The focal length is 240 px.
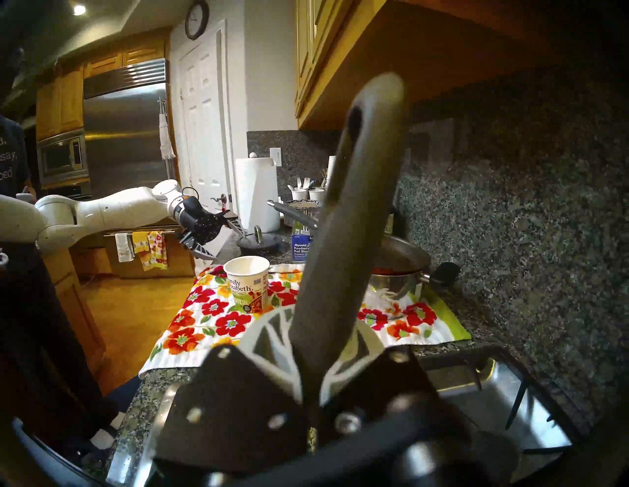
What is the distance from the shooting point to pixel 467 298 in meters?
0.489

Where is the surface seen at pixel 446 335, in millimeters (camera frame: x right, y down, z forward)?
(237, 165, 392)

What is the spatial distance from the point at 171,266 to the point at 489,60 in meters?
2.723

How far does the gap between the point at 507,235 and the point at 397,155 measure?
0.447 m

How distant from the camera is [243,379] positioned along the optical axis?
0.218ft

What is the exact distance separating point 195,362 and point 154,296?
2.195 m

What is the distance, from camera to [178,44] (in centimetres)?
166.1

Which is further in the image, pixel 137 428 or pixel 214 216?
pixel 214 216

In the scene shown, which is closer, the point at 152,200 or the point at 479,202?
the point at 479,202

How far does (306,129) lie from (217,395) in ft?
4.837

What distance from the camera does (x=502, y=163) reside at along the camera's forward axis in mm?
377

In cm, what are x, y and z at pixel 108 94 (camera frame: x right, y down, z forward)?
(-186.3, -136.0, 177.3)

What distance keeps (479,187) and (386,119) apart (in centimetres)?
49.5

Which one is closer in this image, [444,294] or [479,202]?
[479,202]

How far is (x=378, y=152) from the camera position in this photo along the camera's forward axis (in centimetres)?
6.9

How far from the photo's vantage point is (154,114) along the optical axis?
1.893 meters

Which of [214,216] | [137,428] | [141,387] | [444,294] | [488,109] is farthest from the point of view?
[214,216]

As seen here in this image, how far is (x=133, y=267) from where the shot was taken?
2.307 m

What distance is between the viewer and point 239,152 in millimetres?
1513

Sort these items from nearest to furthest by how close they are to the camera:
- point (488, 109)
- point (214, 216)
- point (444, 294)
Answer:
point (488, 109), point (444, 294), point (214, 216)

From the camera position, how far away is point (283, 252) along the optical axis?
76.3cm

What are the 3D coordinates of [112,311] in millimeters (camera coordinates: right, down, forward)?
(-1733, 613, 1844)

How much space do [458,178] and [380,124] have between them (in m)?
0.545
